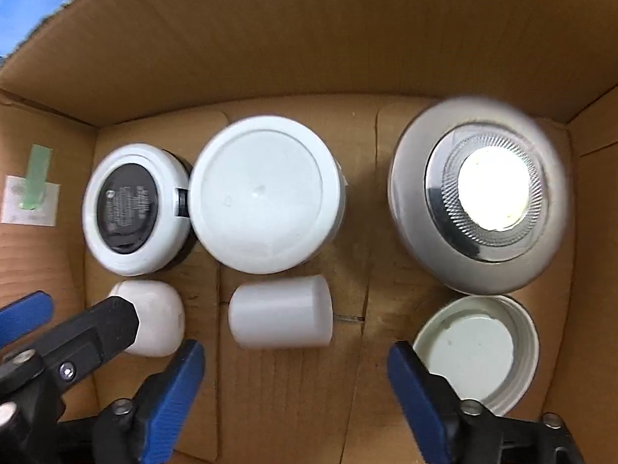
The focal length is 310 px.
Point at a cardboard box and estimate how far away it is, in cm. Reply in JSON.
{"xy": [342, 30], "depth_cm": 9.0}
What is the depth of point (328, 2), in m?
0.076
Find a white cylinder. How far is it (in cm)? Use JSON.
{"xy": [287, 313], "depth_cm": 12.6}
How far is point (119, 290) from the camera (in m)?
0.150
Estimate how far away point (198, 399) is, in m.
0.167
